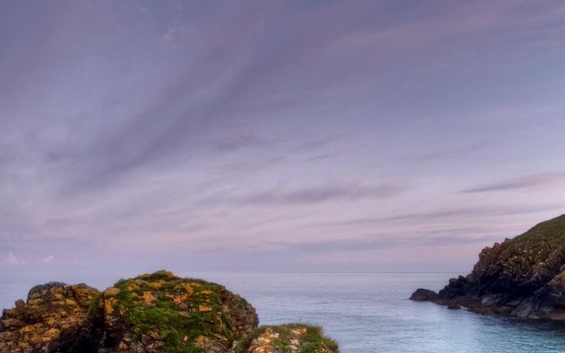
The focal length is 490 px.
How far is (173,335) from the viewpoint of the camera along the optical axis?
2967 centimetres

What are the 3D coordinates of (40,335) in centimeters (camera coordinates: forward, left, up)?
(3803, 1920, -1300)

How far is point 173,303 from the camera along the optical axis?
33.2 metres

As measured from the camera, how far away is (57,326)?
38.6m

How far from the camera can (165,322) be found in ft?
100

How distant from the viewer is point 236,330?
107 ft

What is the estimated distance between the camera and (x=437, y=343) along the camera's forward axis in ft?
241

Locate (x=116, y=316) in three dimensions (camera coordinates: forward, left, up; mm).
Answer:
(31620, 10903, -9545)

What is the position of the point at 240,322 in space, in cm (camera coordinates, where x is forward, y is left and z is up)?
(3434, 297, -1088)

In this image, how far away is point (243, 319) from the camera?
115ft

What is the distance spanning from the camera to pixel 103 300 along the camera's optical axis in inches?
1375

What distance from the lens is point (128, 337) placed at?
29993 millimetres
